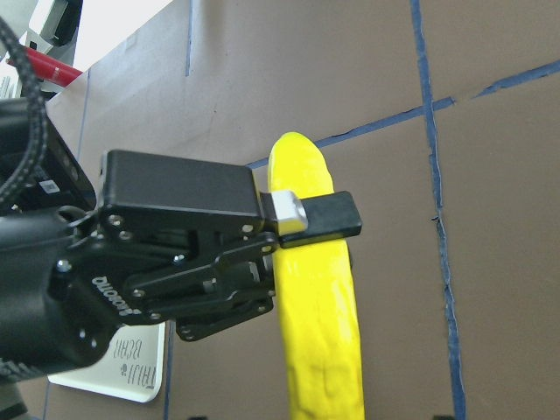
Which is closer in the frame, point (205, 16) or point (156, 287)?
point (156, 287)

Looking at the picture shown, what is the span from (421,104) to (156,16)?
0.64 m

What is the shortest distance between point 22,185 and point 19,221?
16 mm

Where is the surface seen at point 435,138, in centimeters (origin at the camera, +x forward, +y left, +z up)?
(38.9, -14.8, 6.7)

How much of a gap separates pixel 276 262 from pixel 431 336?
0.737ft

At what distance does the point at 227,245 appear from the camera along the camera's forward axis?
184mm

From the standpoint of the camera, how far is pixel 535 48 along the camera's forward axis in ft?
1.14

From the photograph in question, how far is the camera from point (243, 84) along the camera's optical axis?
59.6 centimetres

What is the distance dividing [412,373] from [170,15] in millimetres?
752

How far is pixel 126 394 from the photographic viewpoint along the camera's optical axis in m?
0.62

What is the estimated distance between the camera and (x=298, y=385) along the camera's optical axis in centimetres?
18.7

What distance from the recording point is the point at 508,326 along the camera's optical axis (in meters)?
0.32

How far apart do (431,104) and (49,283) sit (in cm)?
36.4

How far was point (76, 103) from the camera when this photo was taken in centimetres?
101.3

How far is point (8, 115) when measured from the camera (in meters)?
0.20

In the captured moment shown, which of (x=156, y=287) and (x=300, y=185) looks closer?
(x=156, y=287)

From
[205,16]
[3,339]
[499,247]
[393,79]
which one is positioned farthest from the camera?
[205,16]

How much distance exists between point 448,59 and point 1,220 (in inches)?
15.44

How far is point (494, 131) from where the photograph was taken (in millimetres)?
356

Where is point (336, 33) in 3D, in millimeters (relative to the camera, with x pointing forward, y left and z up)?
(498, -68, 215)

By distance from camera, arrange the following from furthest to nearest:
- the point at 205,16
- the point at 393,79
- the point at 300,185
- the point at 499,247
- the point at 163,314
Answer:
the point at 205,16, the point at 393,79, the point at 499,247, the point at 300,185, the point at 163,314

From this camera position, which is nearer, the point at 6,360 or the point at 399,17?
the point at 6,360

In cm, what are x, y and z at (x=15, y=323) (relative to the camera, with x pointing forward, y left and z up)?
(15.6, 10.3, -4.4)
